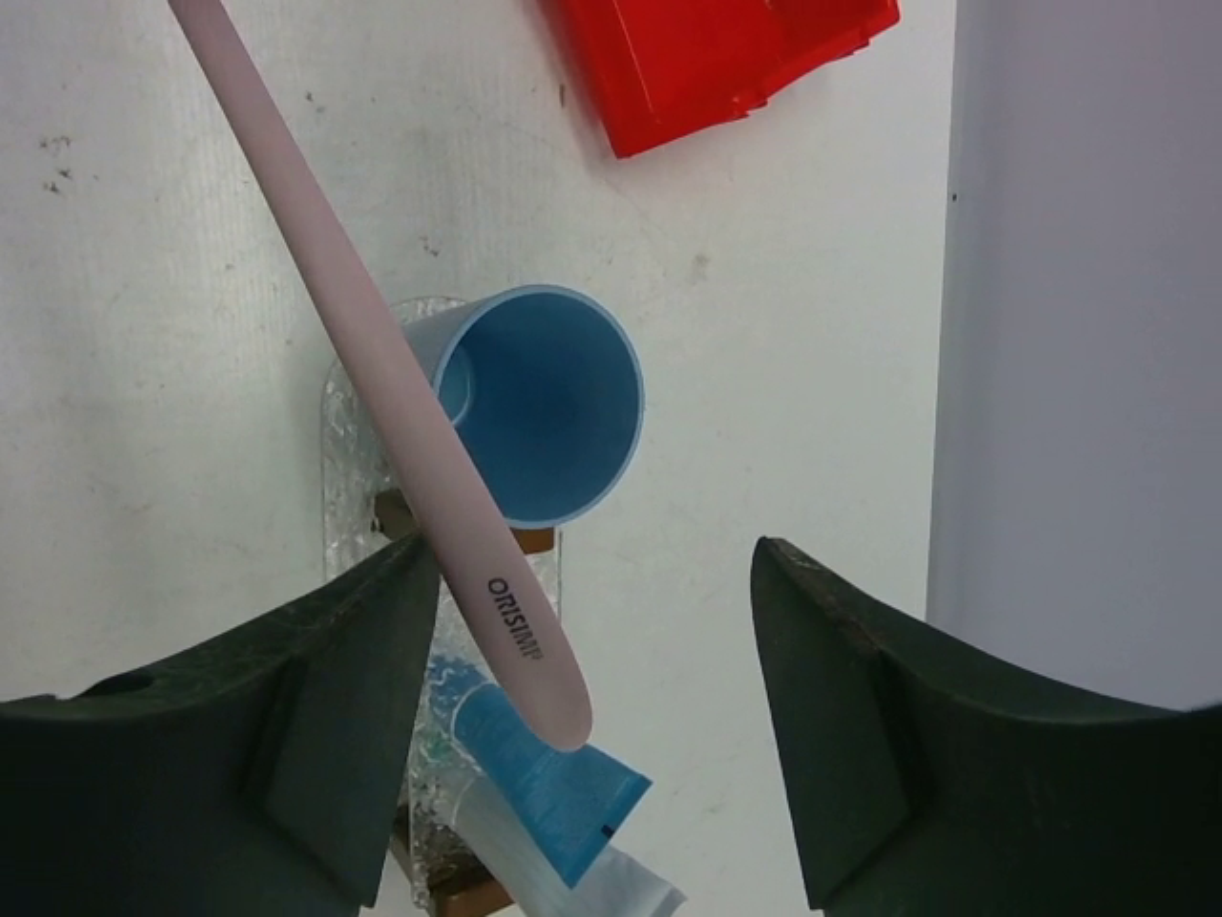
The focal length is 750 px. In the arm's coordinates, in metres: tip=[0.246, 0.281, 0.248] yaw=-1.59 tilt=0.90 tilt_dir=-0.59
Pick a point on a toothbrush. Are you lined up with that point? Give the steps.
Toothbrush: pixel (499, 593)
Where the gripper would land if it went straight down: (302, 431)
Gap right in the image ~ -0.025 m (measured parallel to the ground, though from here the point appears right of the landing spot)
Gap up in the image ~ -0.001 m
Image right, in the arm's axes = (cos(yaw), sin(yaw)) = (cos(-1.59), sin(-1.59)) = (-0.019, -1.000)
Image up, in the arm's axes = (-sin(yaw), cos(yaw)) = (1.000, -0.019)
Move = gap right * image right + gap up * image up = -0.025 * (-0.019, -1.000) + (-0.001) * (1.000, -0.019) = (-0.001, 0.025) m
Target = tip + move = (0.246, 0.281) + (-0.001, 0.025) = (0.245, 0.306) m
Distance to move = sqrt((-0.001)**2 + 0.025**2) = 0.025 m
Lined up (within 0.02 m)? 0.025 >= 0.02, so no
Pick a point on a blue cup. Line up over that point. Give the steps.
Blue cup: pixel (531, 367)
Where the gripper would land if it went straight down: (302, 431)
Gap right in the image ~ 0.083 m
Gap up in the image ~ 0.031 m
Image right, in the arm's axes = (cos(yaw), sin(yaw)) = (cos(-1.59), sin(-1.59)) = (-0.019, -1.000)
Image up, in the arm's axes = (-sin(yaw), cos(yaw)) = (1.000, -0.019)
Move = gap right * image right + gap up * image up = 0.083 * (-0.019, -1.000) + 0.031 * (1.000, -0.019) = (0.029, -0.084) m
Target = tip + move = (0.246, 0.281) + (0.029, -0.084) = (0.275, 0.197) m
Distance to move = sqrt(0.029**2 + (-0.084)**2) = 0.089 m
Lined up before the move (within 0.02 m)? 0.089 >= 0.02, so no
